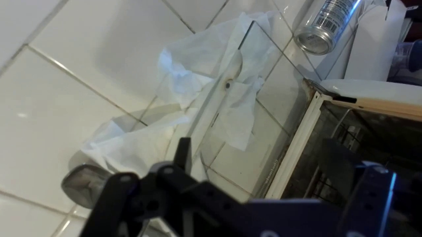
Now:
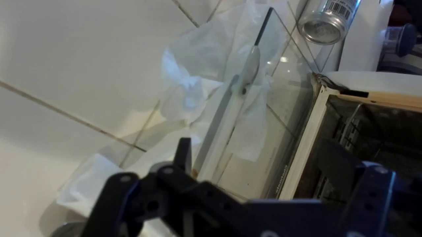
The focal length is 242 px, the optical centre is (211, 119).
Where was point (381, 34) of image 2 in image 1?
[391, 49]
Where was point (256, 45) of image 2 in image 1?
[238, 49]
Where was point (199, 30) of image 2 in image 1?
[194, 36]
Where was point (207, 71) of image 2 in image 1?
[202, 69]
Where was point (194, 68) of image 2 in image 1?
[190, 66]
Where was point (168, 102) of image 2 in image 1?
[164, 88]
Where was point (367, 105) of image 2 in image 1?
[357, 111]
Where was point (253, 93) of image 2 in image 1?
[239, 89]
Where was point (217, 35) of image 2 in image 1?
[212, 41]
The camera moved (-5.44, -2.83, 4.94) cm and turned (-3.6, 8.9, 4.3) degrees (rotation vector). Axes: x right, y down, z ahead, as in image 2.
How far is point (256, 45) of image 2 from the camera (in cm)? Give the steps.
In image 1: (238, 49)
Lens distortion: small
Corrected for the turn = (238, 49) rotated by (3.6, -8.9, -4.3) degrees = (194, 32)
Disparity in x = 194 - 256 = -62 px
Pixels from centre = 194 - 211 = -17 px
Depth = (focal length × move right - pixels from centre × move ahead) / disparity = (242 × (-5.44) - (-17) × 4.94) / (-62) = (-1316.48 - (-83.98)) / (-62) = -1232.5 / (-62) = 19.9 cm
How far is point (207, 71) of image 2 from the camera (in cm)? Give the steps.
In image 1: (202, 69)
Lens distortion: small
Corrected for the turn = (202, 69) rotated by (3.6, -8.9, -4.3) degrees = (159, 54)
Disparity in x = 159 - 207 = -48 px
Pixels from centre = 159 - 211 = -52 px
Depth = (focal length × move right - pixels from centre × move ahead) / disparity = (242 × (-5.44) - (-52) × 4.94) / (-48) = (-1316.48 - (-256.88)) / (-48) = -1059.6 / (-48) = 22.1 cm
